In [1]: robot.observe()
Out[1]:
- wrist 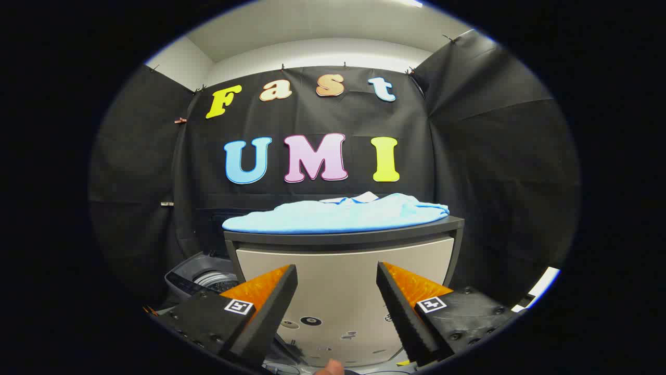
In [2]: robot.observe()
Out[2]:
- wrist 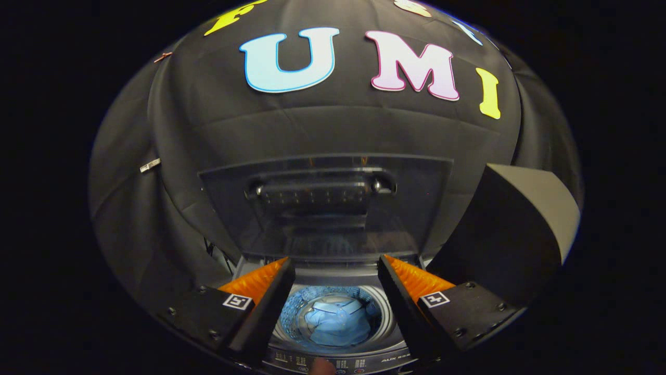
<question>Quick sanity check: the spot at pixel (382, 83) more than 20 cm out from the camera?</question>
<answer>yes</answer>
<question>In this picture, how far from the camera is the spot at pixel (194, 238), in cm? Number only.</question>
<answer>65.8</answer>
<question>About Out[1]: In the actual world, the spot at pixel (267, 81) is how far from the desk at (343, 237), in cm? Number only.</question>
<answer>133.5</answer>
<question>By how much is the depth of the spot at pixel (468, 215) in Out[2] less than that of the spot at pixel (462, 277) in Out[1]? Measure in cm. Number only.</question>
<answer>42.9</answer>
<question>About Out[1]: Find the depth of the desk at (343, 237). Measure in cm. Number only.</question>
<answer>22.9</answer>
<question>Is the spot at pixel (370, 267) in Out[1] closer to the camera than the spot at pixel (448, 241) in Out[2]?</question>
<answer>yes</answer>
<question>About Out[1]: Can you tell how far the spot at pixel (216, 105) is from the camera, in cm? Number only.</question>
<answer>87.1</answer>
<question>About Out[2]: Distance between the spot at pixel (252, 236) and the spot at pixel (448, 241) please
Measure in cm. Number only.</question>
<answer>38.6</answer>
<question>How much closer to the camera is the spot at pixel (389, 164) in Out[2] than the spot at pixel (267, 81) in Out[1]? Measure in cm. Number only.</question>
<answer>71.5</answer>
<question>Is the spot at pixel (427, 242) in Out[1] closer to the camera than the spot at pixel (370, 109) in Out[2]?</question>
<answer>yes</answer>
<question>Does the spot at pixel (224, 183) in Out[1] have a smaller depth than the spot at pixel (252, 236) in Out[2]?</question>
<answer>no</answer>
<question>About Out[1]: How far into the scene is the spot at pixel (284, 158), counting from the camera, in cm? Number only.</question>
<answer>92.8</answer>
